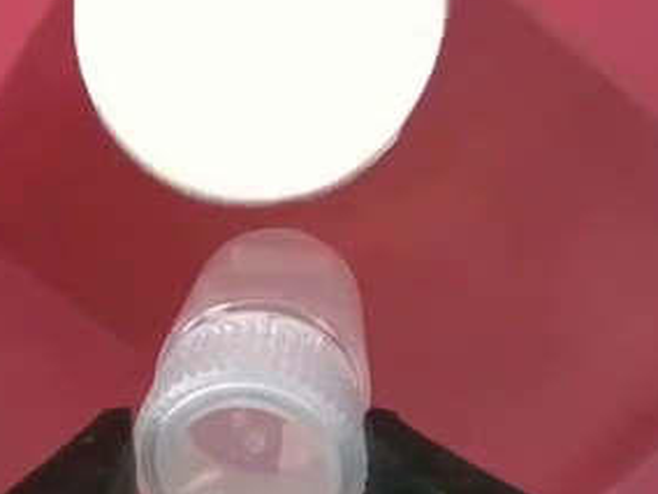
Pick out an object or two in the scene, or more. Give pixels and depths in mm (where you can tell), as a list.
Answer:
- small clear bottle [251,411]
- white-capped bottle [258,40]: 99 mm

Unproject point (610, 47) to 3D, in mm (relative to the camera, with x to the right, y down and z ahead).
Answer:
(59, -43, 182)

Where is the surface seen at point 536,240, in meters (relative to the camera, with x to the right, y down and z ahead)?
(0.046, -0.001, 0.186)

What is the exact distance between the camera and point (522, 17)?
0.18 metres

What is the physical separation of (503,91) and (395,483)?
11.4 cm

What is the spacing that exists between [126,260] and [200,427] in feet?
0.28

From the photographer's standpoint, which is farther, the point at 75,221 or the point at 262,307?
the point at 75,221

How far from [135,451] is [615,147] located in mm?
132

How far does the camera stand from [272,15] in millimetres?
99

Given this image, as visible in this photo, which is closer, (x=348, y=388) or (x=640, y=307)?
(x=348, y=388)

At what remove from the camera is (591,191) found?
0.18 m

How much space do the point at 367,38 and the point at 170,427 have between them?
2.27 inches

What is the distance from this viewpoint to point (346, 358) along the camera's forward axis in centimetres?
11.9

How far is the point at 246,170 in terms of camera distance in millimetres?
102

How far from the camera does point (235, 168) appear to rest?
0.332 ft

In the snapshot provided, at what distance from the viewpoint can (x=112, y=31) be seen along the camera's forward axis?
9.6 cm

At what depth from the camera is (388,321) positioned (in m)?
0.19
